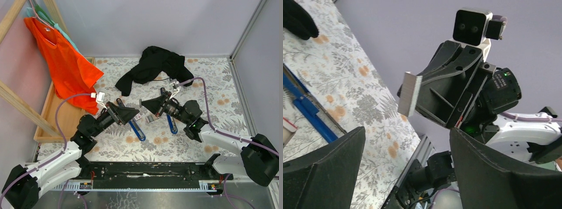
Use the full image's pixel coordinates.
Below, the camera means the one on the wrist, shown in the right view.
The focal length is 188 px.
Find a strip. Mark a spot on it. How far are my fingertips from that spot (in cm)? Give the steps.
Where the fingertips would meet: pixel (407, 129), depth: about 14.9 cm
Strip: pixel (410, 93), depth: about 15.4 cm
Ahead = object depth - fingertip depth = 15.4 - 14.9 = 0.5 cm
Right of the fingertips: about 0.2 cm
Down from the fingertips: about -2.9 cm
Straight-line distance = sqrt(ahead^2 + right^2 + down^2) = sqrt(0.5^2 + 0.2^2 + (-2.9)^2) = 2.9 cm
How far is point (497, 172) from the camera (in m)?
0.068
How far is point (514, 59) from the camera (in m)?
0.685
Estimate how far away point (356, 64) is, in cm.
66.7
